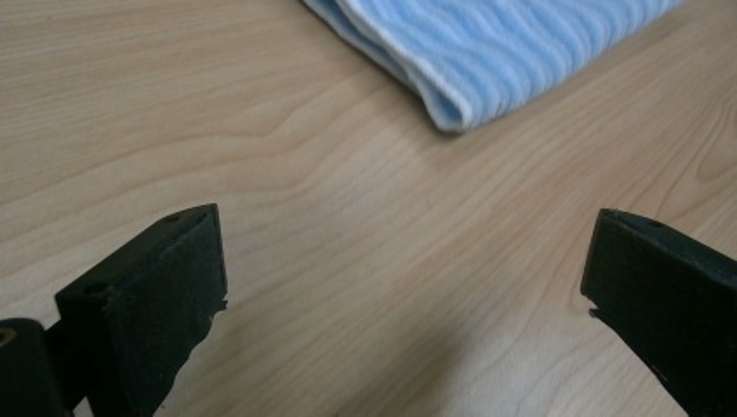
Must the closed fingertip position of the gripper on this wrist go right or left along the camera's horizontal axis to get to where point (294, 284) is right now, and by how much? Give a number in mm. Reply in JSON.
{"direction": "left", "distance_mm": 32}

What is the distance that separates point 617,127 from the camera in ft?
0.602

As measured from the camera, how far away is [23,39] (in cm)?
13.9

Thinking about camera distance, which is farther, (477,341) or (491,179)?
(491,179)

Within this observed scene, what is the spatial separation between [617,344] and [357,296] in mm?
91

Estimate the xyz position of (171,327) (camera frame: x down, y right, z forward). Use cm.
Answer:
(2.2, -3.6, 6.9)

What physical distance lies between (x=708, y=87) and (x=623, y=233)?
0.725 ft

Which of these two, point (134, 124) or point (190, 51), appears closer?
point (134, 124)

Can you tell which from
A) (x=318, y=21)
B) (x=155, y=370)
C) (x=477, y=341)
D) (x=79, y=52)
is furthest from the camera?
(x=318, y=21)

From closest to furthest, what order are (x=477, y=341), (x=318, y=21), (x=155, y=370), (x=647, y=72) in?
(x=155, y=370)
(x=477, y=341)
(x=318, y=21)
(x=647, y=72)

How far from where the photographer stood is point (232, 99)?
0.145m

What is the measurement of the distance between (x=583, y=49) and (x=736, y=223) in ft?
0.360

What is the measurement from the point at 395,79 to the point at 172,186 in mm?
106

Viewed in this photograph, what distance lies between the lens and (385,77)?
0.171 metres

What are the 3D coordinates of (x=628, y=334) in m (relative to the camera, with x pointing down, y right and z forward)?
(0.026, 0.054, 0.076)

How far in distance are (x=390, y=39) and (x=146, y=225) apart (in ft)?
0.411

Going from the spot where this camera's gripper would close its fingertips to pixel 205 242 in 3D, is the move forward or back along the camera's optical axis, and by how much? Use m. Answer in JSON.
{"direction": "back", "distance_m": 0.032}

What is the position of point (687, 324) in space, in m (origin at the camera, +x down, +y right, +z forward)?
(0.020, 0.056, 0.065)

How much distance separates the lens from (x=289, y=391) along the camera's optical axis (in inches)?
3.88

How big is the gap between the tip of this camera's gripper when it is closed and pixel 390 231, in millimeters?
15

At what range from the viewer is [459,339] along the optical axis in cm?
11.4

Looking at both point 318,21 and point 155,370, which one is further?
point 318,21

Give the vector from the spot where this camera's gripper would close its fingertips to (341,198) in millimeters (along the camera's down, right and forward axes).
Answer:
(-10, -19, 18)

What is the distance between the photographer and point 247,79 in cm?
15.2

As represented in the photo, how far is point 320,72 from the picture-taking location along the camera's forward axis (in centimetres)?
16.2

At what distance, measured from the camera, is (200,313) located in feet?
0.258

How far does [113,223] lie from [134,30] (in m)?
0.090
